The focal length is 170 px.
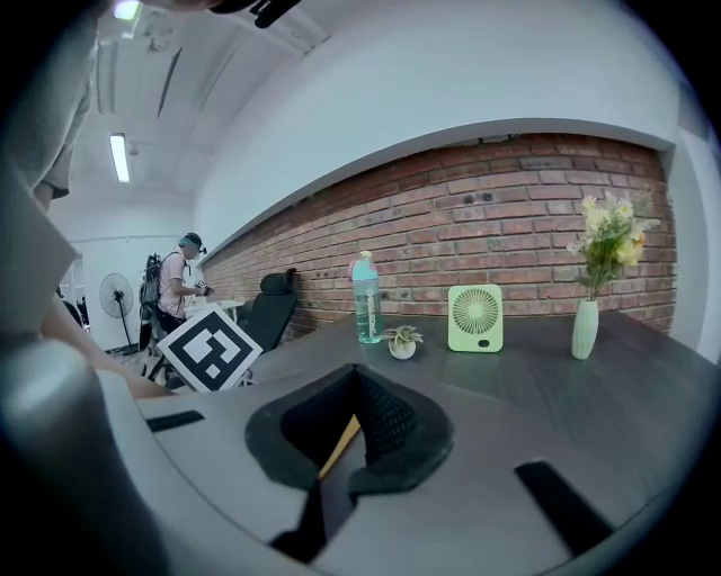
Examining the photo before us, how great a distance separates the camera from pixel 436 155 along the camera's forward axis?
556 millimetres

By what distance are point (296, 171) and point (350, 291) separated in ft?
2.32

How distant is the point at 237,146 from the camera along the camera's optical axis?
3.897ft

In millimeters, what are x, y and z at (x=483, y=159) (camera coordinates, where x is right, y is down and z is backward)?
(462, -471, -468)

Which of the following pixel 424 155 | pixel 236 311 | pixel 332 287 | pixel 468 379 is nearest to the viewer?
pixel 468 379

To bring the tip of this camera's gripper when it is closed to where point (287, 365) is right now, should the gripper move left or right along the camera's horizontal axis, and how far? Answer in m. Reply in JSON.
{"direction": "left", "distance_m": 0.184}

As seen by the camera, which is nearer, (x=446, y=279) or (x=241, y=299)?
(x=446, y=279)

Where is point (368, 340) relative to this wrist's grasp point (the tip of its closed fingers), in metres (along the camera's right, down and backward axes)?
(0.032, 0.113, -0.383)

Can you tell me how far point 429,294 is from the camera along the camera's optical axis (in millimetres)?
656

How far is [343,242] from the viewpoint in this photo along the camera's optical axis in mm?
843

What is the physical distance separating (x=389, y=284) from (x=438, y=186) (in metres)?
0.45

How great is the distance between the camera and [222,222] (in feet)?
4.70

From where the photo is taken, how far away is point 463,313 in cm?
38.0

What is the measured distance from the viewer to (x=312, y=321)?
103.7cm

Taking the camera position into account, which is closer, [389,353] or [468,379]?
[468,379]

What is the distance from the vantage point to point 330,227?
87.1 cm

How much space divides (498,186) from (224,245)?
2.35 metres

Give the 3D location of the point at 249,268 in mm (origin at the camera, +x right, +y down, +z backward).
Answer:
(-1043, -152, -1431)

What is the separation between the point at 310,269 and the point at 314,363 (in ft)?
2.24

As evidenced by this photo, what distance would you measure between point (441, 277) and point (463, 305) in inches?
10.24

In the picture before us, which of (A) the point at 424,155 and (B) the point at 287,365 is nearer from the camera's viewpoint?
(B) the point at 287,365

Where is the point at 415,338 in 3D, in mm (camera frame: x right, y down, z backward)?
(123, 122, -365)

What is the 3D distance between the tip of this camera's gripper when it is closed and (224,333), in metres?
0.11

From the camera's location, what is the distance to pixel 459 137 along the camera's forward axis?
444mm

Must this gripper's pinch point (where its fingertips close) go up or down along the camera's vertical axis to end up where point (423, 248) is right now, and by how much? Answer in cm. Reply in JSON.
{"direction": "up", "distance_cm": 19.8}

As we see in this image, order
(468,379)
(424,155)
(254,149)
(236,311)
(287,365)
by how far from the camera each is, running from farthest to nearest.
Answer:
(236,311) → (254,149) → (424,155) → (287,365) → (468,379)

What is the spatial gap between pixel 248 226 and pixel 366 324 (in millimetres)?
1290
